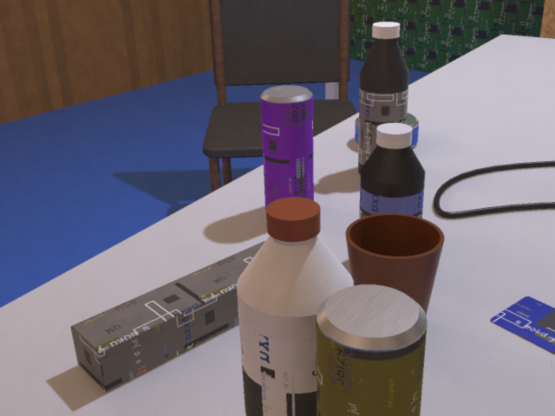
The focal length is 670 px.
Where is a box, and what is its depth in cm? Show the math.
Position in the image: (160, 322)
Endpoints: (163, 285), (191, 347)
Span in the image = √((191 − 163)² + (347 − 285)²) = 68 px
Physical span ≈ 5.4 cm
Depth = focal length × physical span / span in the image = 670 × 5.4 / 68 = 53.2 cm
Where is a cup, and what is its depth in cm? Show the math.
Position in the image: (395, 243)
Endpoints: (347, 248), (436, 269)
Span in the image = √((436 − 347)² + (269 − 248)²) = 91 px
Physical span ≈ 6.6 cm
Depth = focal length × physical span / span in the image = 670 × 6.6 / 91 = 48.6 cm
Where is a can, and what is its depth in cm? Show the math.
Position in the image: (287, 142)
Endpoints: (263, 148), (312, 146)
Span in the image = √((312 − 263)² + (148 − 146)²) = 49 px
Physical span ≈ 5.1 cm
Depth = focal length × physical span / span in the image = 670 × 5.1 / 49 = 69.7 cm
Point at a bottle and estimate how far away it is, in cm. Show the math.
Position in the image: (381, 87)
Endpoints: (359, 97), (407, 99)
Span in the image = √((407 − 359)² + (99 − 97)²) = 48 px
Physical span ≈ 5.4 cm
Depth = focal length × physical span / span in the image = 670 × 5.4 / 48 = 75.4 cm
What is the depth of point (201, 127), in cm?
334.8
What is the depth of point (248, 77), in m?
2.070
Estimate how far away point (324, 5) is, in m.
1.979
